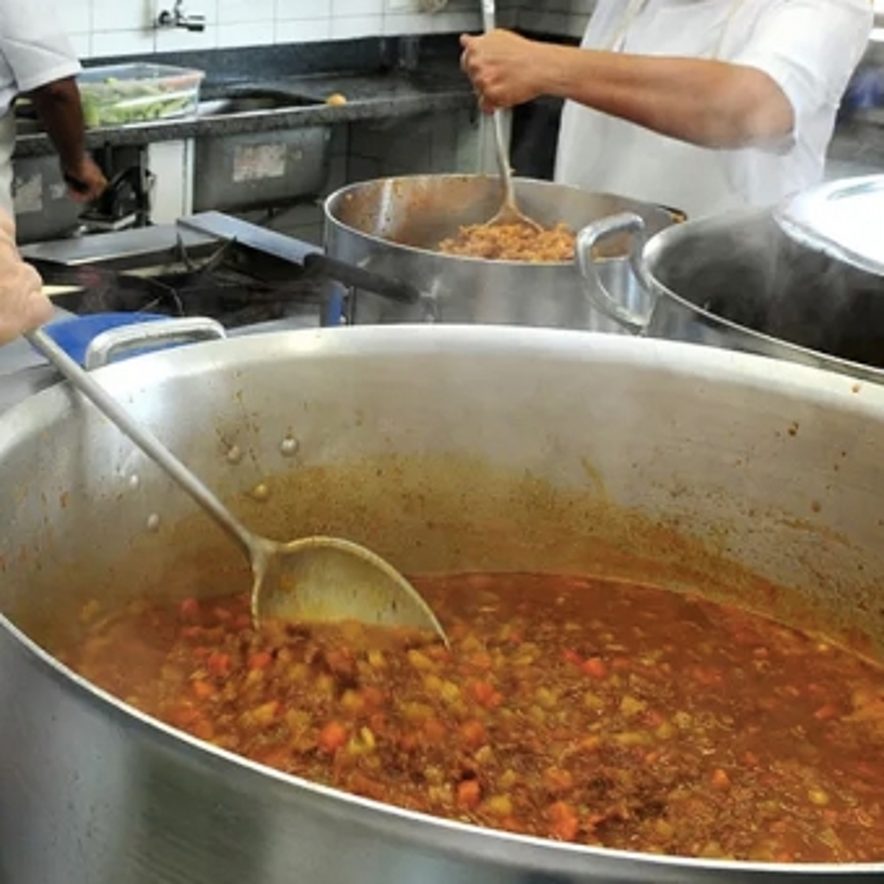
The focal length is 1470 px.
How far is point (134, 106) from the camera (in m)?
4.133
